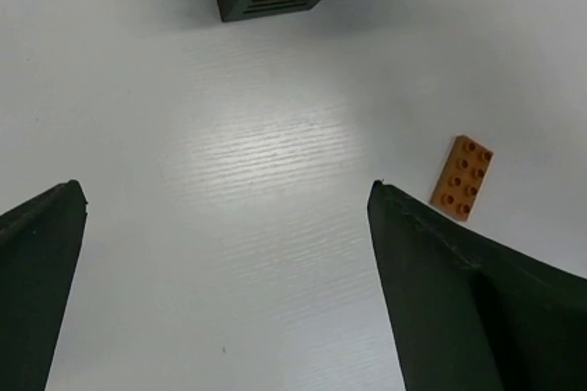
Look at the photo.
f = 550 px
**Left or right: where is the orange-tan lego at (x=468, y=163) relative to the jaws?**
right

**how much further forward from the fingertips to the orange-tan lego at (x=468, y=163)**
17.8 centimetres

